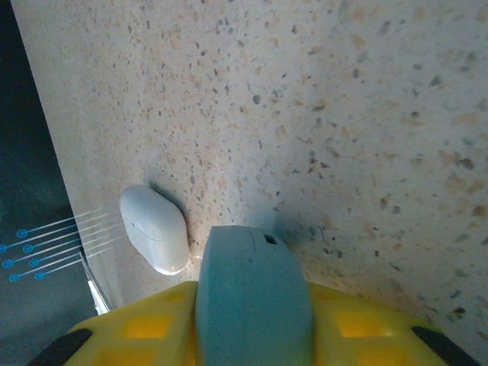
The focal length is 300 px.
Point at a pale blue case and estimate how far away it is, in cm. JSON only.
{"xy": [253, 293], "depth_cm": 6.8}
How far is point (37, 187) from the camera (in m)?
0.579
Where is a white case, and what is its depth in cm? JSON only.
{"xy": [154, 229], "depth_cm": 15.5}
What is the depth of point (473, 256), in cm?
6.1
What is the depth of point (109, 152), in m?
0.247
